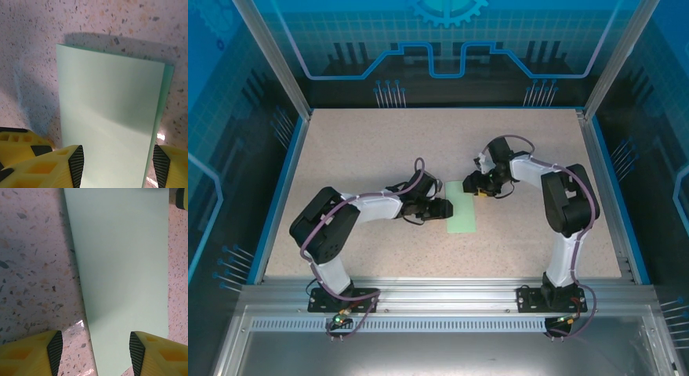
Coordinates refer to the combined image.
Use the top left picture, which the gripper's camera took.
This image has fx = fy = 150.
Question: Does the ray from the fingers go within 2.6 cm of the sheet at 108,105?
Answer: Yep.

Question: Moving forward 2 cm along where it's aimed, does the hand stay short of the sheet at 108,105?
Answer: Yep.

